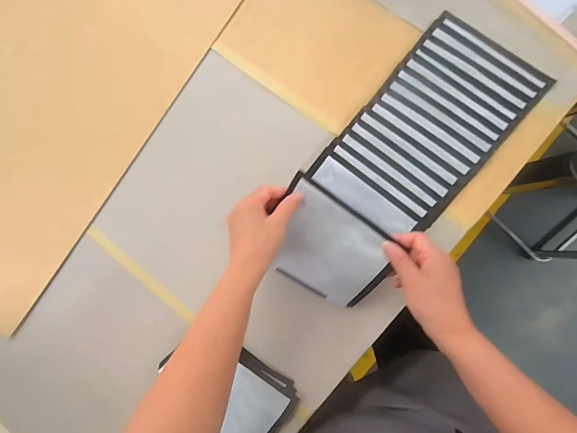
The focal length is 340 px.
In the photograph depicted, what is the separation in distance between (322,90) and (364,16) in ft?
0.386

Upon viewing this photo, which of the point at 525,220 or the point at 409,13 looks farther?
the point at 525,220

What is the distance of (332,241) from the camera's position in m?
0.450

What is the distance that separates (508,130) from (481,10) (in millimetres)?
163

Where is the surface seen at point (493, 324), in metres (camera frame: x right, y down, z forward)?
(0.743, 0.391, 1.233)

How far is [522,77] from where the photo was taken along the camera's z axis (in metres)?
0.460

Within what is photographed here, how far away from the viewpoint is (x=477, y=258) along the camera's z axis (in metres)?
1.167

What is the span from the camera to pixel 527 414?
29.8 centimetres

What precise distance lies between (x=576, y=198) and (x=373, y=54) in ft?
3.503

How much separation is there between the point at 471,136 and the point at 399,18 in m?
0.192

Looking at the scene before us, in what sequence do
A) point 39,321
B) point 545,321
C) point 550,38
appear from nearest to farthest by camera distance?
1. point 550,38
2. point 39,321
3. point 545,321

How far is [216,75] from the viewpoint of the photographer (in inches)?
20.17

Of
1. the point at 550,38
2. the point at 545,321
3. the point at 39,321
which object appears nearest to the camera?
the point at 550,38

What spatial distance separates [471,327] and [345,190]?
231 millimetres

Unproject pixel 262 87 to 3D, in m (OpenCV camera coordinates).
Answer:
(-0.038, -0.191, 0.507)

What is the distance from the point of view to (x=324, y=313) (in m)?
0.485

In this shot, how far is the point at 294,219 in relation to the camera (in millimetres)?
455

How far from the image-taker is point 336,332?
48.5cm

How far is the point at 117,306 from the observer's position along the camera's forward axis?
1.745ft

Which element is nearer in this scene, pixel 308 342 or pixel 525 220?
pixel 308 342

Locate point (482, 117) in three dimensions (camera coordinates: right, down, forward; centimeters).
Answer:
(25.9, -13.1, 46.3)

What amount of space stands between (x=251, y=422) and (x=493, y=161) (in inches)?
19.69
